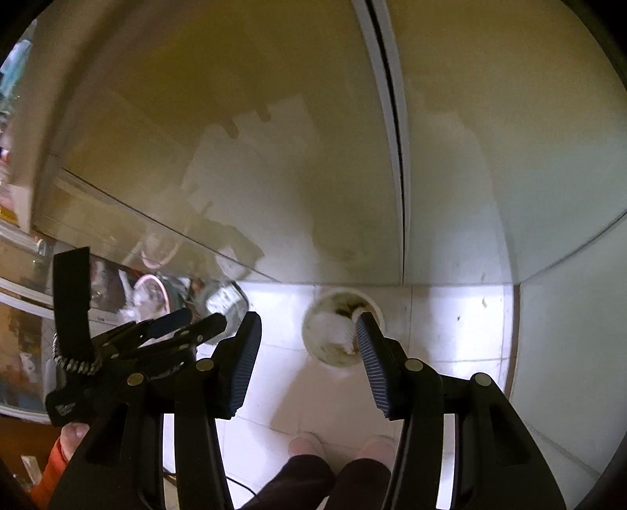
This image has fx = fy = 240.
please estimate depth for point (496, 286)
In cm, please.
51.6 centimeters
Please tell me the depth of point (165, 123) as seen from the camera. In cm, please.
10.7 centimeters
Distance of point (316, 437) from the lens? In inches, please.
23.0 inches
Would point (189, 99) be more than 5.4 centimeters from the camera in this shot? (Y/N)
Y
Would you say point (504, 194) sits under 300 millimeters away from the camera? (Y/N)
Y
